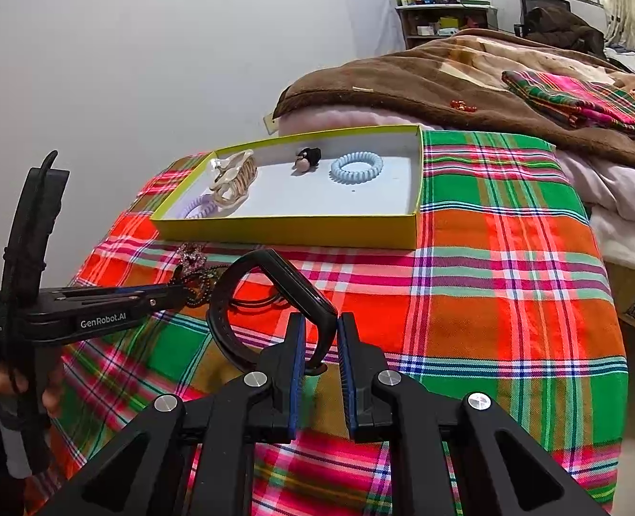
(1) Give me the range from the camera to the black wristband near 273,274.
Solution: Around 128 mm
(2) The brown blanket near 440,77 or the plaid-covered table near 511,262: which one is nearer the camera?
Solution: The plaid-covered table
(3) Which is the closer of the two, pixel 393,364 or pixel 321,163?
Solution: Pixel 393,364
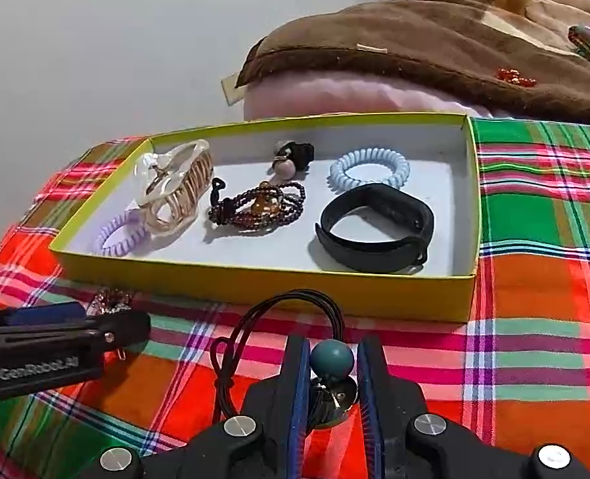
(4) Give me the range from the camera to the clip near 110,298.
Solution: Around 242 mm
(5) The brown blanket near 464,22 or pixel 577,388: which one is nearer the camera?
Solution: Pixel 577,388
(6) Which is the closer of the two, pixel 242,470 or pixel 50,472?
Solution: Pixel 242,470
